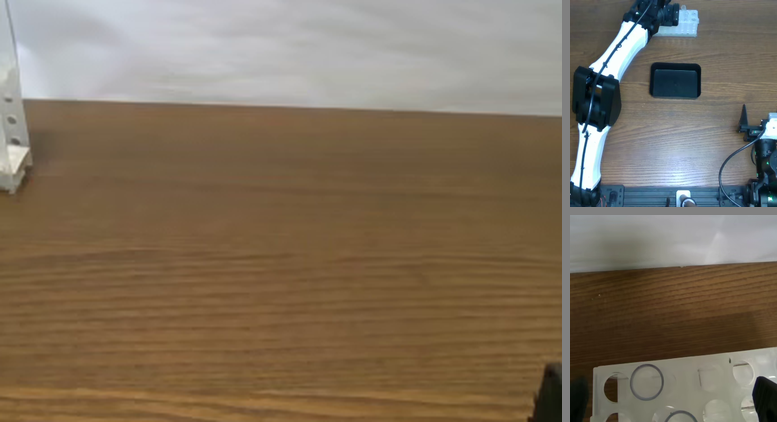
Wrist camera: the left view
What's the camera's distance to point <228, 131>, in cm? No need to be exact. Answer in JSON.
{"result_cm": 57}
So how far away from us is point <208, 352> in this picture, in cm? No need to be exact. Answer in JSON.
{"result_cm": 33}
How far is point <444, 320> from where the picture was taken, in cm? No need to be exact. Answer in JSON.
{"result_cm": 37}
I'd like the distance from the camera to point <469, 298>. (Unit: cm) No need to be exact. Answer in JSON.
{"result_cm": 39}
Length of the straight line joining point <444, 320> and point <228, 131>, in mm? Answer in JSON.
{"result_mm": 290}
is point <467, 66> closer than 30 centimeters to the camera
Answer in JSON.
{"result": false}
